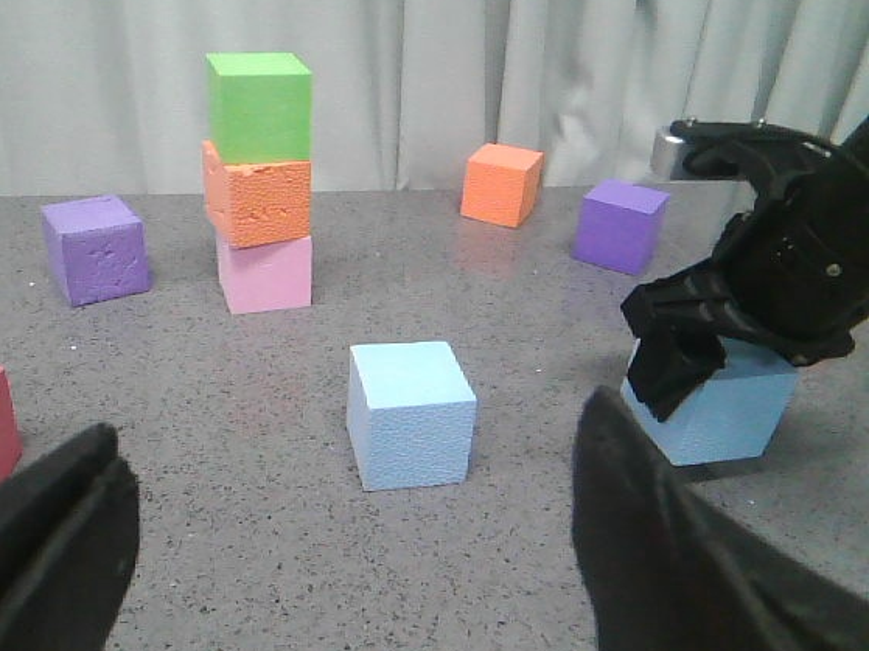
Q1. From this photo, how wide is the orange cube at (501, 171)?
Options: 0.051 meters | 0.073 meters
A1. 0.073 meters

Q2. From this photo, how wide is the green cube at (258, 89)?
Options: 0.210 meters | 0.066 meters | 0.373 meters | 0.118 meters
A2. 0.066 meters

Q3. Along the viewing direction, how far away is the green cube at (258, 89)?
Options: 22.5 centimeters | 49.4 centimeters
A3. 49.4 centimeters

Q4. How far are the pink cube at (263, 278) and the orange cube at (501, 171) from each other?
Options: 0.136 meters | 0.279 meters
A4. 0.279 meters

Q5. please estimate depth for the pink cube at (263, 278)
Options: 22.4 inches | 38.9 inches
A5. 22.4 inches

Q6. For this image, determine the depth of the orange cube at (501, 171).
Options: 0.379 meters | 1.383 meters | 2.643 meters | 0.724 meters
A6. 0.724 meters

